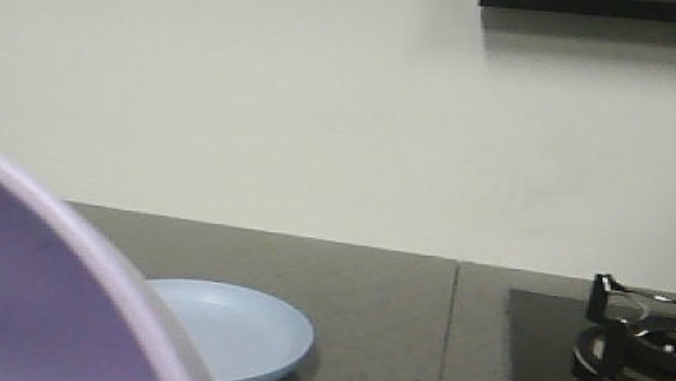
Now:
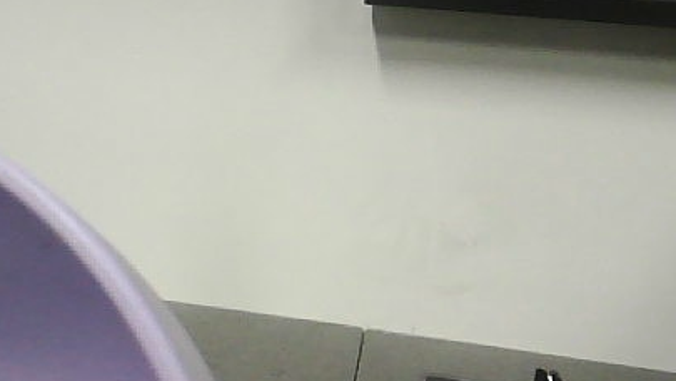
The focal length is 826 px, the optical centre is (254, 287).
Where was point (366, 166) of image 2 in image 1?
[469, 130]
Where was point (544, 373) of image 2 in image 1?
[601, 276]
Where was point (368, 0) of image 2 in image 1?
[481, 3]
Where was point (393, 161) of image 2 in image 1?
[491, 126]
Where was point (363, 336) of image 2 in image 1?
[460, 263]
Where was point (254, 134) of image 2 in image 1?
[383, 104]
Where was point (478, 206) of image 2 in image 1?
[556, 163]
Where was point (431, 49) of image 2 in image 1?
[526, 40]
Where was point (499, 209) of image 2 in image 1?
[574, 166]
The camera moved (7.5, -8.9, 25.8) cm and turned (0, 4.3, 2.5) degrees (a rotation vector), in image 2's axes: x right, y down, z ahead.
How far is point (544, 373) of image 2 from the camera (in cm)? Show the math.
Same point in image 1: (601, 276)
Lens distortion: small
Without the rotation = (601, 276) rotated by (0, -4.3, -2.5) degrees = (529, 263)
Disparity in y = 263 - 373 = -110 px
Pixels from centre = 263 - 287 = -24 px
Depth = (focal length * move down - pixels from centre * move ahead) / disparity = (826 * (-8.9) - (-24) * 25.8) / (-110) = (-7351.4 - (-619.2)) / (-110) = -6732.2 / (-110) = 61.2 cm
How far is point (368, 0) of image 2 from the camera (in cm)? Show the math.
Same point in image 1: (481, 3)
Lens distortion: small
Without the rotation = (481, 3) rotated by (0, -4.3, -2.5) degrees = (403, 0)
Disparity in x = 403 - 368 = 35 px
Pixels from centre = 403 - 254 = 149 px
Depth = (focal length * move right - pixels from centre * move ahead) / disparity = (826 * 7.5 - 149 * 25.8) / 35 = (6195 - 3844.2) / 35 = 2350.8 / 35 = 67.2 cm
